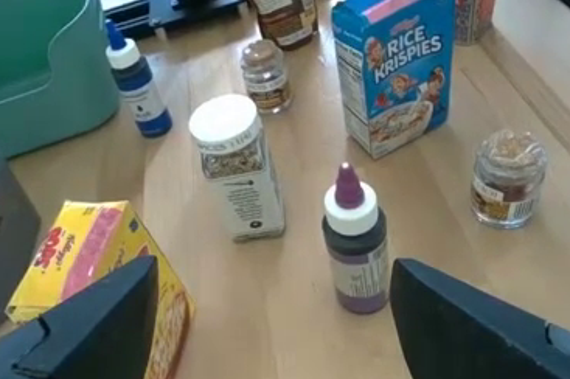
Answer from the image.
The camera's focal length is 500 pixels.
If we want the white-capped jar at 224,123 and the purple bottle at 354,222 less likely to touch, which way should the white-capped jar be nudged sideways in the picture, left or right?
Left.
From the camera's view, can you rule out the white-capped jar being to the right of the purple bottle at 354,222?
Yes.
